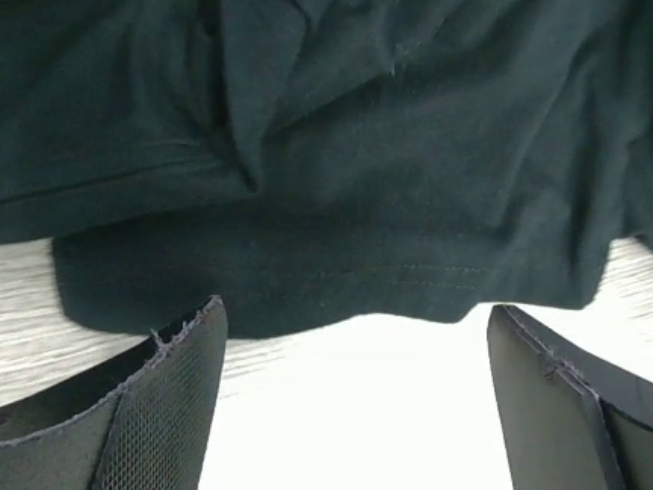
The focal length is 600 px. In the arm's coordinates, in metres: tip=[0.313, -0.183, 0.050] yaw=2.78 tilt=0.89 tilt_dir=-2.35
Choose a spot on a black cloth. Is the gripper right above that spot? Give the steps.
Black cloth: at (318, 100)
Spot straight below the gripper: (321, 296)
Error right in the image ≈ -0.002 m
Error up in the image ≈ 0.056 m
Image right, in the arm's axes = (cos(yaw), sin(yaw)) = (cos(2.78), sin(2.78)) = (-0.935, 0.354)
Image up, in the arm's axes = (-sin(yaw), cos(yaw)) = (-0.354, -0.935)
Move = error right * image right + error up * image up = -0.002 * (-0.935, 0.354) + 0.056 * (-0.354, -0.935) = (-0.018, -0.053) m
Goal = tip + move = (0.313, -0.183) + (-0.018, -0.053) = (0.295, -0.236) m
Length of the move = sqrt((-0.018)^2 + (-0.053)^2) = 0.056 m
Lined up (within 0.02 m)? 0.056 >= 0.02, so no
